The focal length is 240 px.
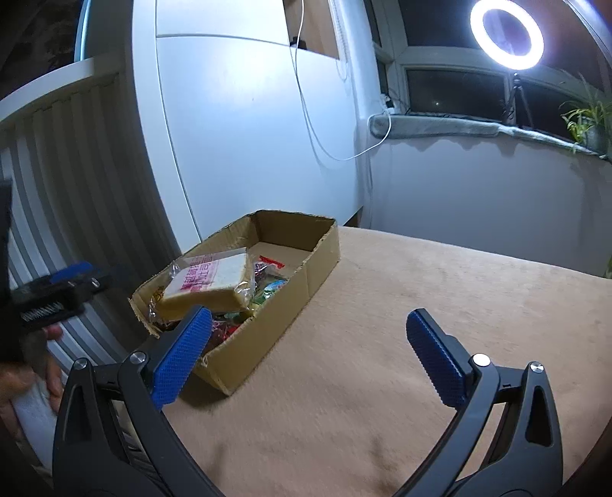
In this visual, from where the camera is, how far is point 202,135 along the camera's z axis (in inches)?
11.68

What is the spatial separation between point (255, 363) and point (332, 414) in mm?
90

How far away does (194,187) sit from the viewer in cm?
30.7

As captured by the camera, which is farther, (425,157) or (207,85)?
(425,157)

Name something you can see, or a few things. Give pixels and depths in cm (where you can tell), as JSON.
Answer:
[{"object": "white cabinet", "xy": [249, 126], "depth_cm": 36.7}, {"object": "lit ring light", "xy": [506, 34]}, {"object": "table", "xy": [420, 305]}, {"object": "cardboard box", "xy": [324, 252], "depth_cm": 29.3}]

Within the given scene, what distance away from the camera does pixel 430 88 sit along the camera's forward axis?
105.2cm

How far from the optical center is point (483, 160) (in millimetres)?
528

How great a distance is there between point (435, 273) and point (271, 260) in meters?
0.233

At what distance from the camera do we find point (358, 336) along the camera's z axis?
22.7cm

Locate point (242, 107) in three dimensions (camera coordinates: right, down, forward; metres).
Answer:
(-0.108, -0.230, 0.345)

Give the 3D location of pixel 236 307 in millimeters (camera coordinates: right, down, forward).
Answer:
(-69, 64, 220)

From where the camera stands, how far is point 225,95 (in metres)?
0.309

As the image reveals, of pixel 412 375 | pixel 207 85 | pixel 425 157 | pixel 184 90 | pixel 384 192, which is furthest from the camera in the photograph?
pixel 384 192

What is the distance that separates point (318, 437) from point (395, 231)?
2.544ft

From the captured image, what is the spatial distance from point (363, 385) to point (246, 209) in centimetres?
33.4

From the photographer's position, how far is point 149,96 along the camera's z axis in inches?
8.08

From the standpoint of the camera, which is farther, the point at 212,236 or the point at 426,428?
the point at 212,236

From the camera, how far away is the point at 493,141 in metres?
0.483
